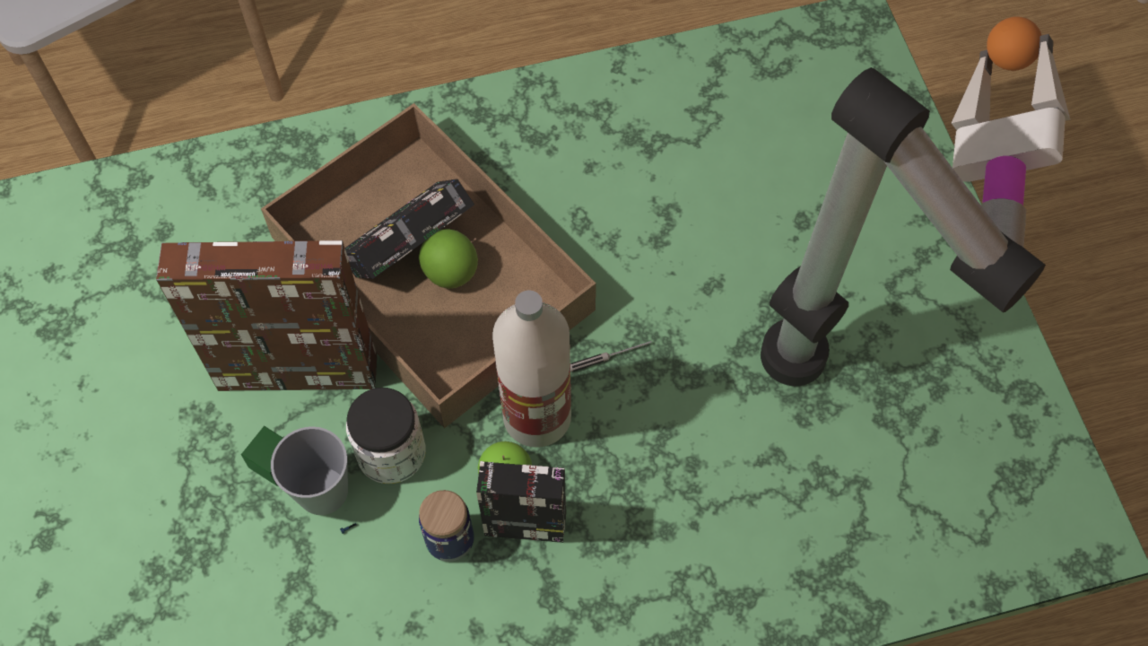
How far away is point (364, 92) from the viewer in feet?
9.232

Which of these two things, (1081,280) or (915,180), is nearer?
(915,180)

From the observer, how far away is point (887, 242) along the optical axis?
6.357 ft

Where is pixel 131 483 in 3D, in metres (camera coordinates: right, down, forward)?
(-0.560, 0.202, 1.784)

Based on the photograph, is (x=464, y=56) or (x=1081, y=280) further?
(x=464, y=56)

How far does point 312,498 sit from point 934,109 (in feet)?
3.422

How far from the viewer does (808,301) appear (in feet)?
5.497

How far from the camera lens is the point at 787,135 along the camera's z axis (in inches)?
79.50

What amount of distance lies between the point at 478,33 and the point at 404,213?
3.618 ft

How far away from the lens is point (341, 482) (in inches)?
66.56

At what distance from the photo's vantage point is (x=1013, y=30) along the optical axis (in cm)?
158.8

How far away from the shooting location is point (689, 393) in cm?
183.6

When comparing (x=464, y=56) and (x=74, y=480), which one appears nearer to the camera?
(x=74, y=480)

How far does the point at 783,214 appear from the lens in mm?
1959

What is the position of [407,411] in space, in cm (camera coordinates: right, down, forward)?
(-20.1, 10.7, 170.3)

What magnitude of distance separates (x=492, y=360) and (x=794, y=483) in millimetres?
410

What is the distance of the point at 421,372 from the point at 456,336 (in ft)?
0.227
